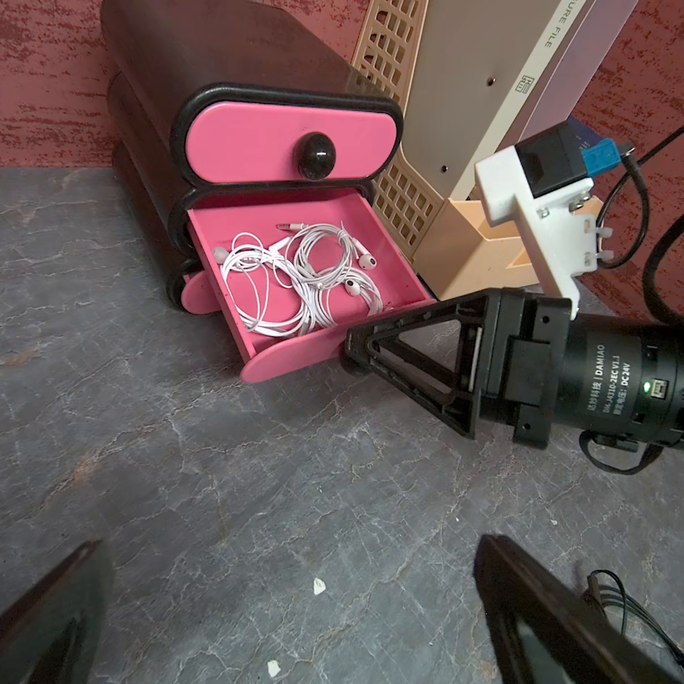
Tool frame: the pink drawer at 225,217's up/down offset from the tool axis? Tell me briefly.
That's 29 millimeters up, gripper frame.
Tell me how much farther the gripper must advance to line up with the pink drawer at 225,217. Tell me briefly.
About 259 millimeters along the axis.
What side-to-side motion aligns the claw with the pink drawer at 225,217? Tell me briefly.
Should be 56 millimeters left.
